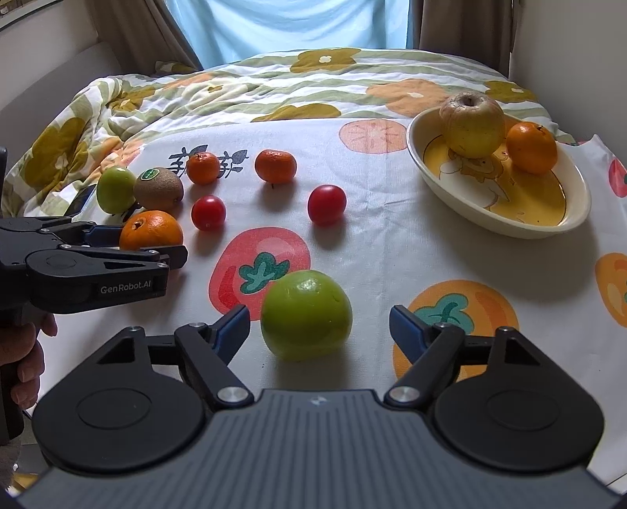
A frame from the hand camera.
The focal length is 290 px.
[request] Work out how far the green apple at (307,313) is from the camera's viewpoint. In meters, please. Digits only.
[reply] 0.122
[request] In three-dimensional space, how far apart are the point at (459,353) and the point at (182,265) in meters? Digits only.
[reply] 0.199
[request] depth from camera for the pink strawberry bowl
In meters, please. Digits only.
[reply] No pink strawberry bowl visible.
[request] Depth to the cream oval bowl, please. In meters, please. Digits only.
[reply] 0.168
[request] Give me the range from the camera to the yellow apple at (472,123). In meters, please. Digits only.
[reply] 0.226
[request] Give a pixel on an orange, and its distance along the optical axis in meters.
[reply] (531,147), 0.218 metres
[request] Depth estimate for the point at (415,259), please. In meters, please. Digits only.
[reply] 0.209
